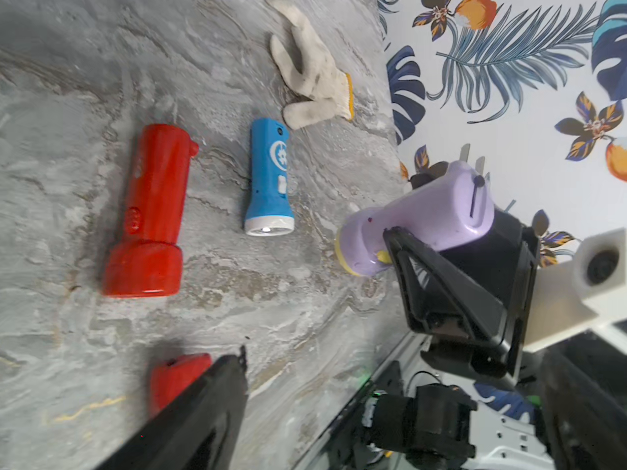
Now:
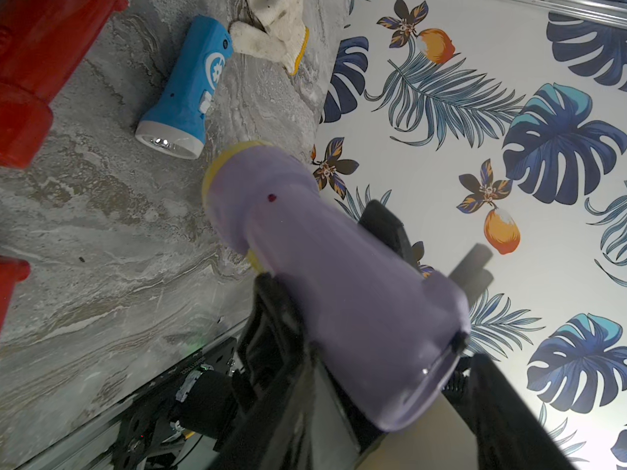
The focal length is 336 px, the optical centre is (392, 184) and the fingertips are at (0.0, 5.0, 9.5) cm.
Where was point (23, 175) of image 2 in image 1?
[187, 294]
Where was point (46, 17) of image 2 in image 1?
[152, 188]
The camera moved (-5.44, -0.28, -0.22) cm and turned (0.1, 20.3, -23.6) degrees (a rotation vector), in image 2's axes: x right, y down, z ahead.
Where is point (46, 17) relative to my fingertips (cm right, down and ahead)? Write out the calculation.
In image 1: (152, 188)
Lens distortion: small
Corrected for the turn = (152, 188) rotated by (-0.1, -20.3, 23.6) degrees = (-67, 21)
Disparity in x = -67 - 46 = -113 px
Pixels from centre = -67 - 392 = -459 px
Depth = (focal length × move right - pixels from centre × move ahead) / disparity = (336 × (-5.44) - (-459) × (-0.22)) / (-113) = (-1827.84 - 100.98) / (-113) = -1928.82 / (-113) = 17.1 cm
Right of the camera ≈ -17.7 cm
Down from the camera ≈ -7.9 cm
Offset = (right, down, depth) - fingertips = (-17.7, -7.9, 17.1) - (0.0, 5.0, 9.5) = (-17.7, -12.9, 7.6) cm
Would the fingertips close on that exact spot? no
